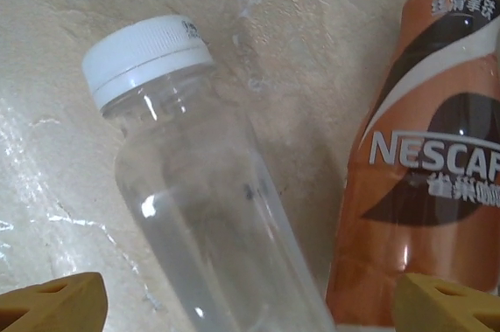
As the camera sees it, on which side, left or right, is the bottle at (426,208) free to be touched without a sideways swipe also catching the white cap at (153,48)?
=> Right
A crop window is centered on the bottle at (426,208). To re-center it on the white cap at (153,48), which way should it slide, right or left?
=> Left
